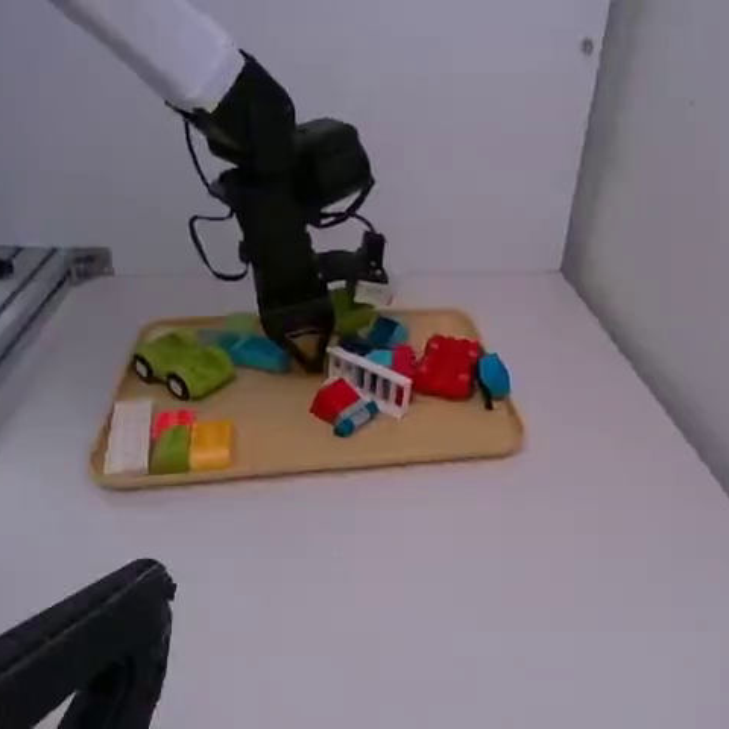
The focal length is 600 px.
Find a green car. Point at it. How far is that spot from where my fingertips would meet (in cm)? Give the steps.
Where the fingertips would meet: at (458, 590), depth ≈ 9.5 cm
Green car: at (195, 371), depth ≈ 57.9 cm
Forward = object depth − fingertip depth = 57.9 − 9.5 = 48.4 cm
Right of the fingertips ≈ -25.3 cm
Down from the fingertips ≈ -3.5 cm
Total distance = √(forward² + right² + down²) = √(48.4² + (-25.3)² + (-3.5)²) = 54.7 cm
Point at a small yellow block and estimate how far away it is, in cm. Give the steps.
Location: (211, 444)
Opposite edges: (190, 445), (231, 445)
Size in the image = 231 − 190 = 41 px
True size ≈ 3.3 cm
Distance from the camera = focal length × true size ÷ size in the image = 600 × 3.3 ÷ 41 = 48.3 cm
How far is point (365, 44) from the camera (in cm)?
69.3
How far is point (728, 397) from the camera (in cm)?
57.2
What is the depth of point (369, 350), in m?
0.627
